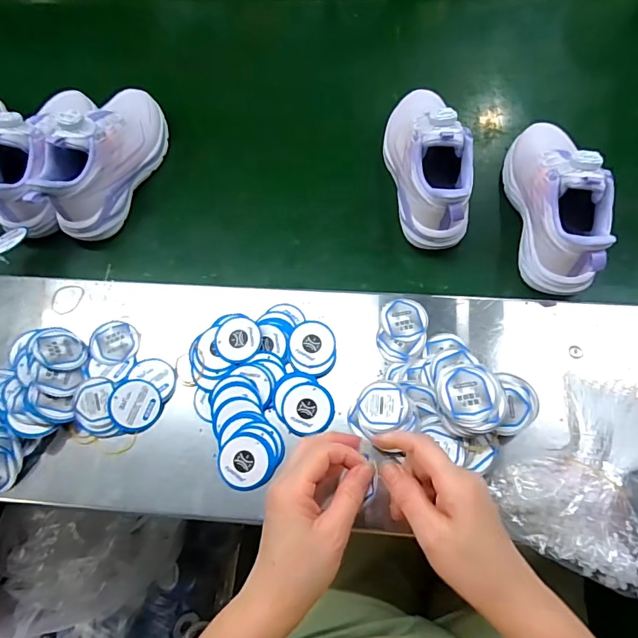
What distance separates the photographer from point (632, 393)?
41.8 centimetres

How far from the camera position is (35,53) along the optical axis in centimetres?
66.0

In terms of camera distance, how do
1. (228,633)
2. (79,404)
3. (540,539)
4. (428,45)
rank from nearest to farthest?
1. (228,633)
2. (540,539)
3. (79,404)
4. (428,45)

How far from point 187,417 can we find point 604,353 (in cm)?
41.9

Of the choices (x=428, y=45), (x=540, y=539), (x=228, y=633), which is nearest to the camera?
(x=228, y=633)

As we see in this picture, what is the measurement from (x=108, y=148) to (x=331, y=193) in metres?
0.265

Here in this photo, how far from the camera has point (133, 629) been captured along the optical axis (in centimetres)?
68.8

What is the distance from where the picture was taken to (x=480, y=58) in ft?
2.159

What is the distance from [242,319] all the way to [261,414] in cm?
9.8

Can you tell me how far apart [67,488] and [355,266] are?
0.373m

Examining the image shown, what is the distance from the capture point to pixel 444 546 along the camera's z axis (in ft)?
0.934

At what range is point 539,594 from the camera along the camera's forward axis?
27.6 centimetres

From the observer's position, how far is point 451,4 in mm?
698

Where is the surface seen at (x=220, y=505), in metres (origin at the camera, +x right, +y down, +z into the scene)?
(-0.089, 0.169, 0.406)

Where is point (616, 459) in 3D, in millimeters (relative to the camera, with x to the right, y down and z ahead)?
(256, 121, 385)

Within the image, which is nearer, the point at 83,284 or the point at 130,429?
the point at 130,429

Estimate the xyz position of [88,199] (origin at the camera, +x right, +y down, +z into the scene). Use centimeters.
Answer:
(-26.1, -13.6, 50.7)

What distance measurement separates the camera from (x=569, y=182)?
0.436 meters

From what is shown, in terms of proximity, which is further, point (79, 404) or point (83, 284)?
point (83, 284)

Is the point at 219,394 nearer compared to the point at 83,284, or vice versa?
the point at 219,394

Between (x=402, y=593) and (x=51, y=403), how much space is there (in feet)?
1.385

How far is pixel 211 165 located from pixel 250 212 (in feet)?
0.302

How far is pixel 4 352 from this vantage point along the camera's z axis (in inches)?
18.44
